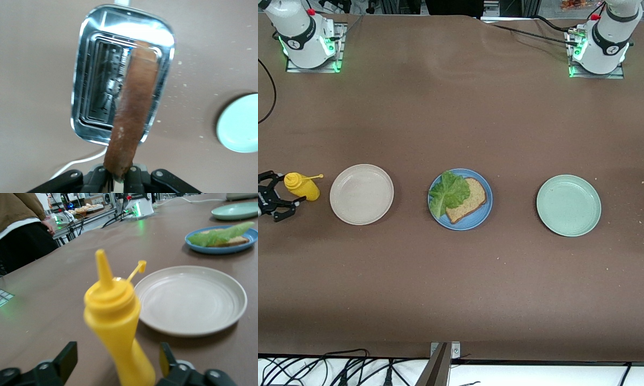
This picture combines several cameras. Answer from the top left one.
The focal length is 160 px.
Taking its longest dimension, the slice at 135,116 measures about 3.2 inches.
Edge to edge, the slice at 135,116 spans 0.7 inches.
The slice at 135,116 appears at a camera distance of 3.4 inches.
